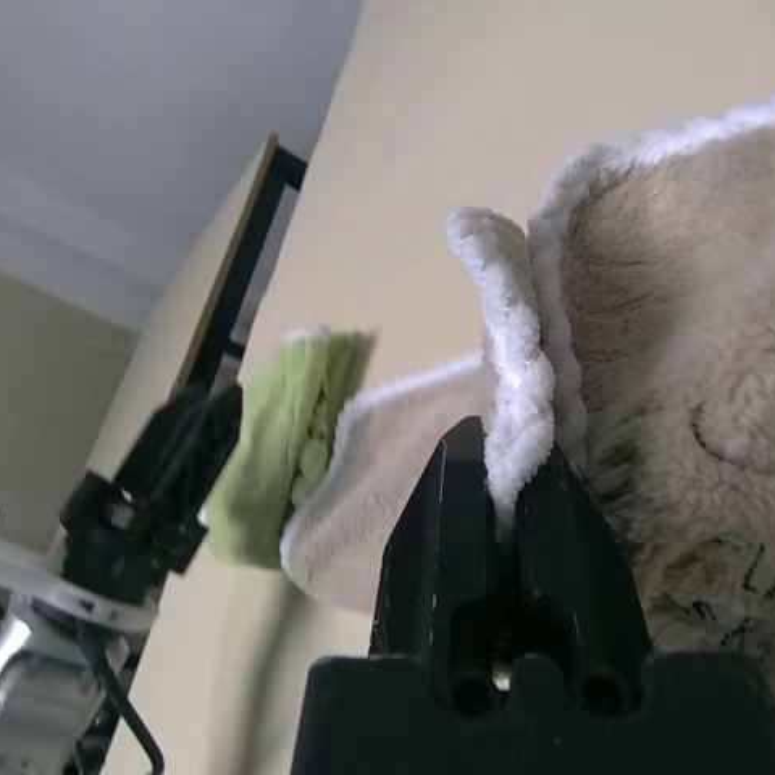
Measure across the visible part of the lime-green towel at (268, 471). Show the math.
Real size ≈ 15.1 cm
Edges: (234, 562), (322, 330)
Size in the image = √((322 - 234)² + (562 - 330)²) = 248 px
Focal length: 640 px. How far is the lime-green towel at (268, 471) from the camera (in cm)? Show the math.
Depth = focal length × real size / size in the image = 640 × 15.1 / 248 = 39.0 cm
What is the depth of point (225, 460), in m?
0.31
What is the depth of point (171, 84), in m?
1.57
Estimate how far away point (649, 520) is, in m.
0.12
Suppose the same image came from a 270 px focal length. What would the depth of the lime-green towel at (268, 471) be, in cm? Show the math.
Depth = focal length × real size / size in the image = 270 × 15.1 / 248 = 16.4 cm
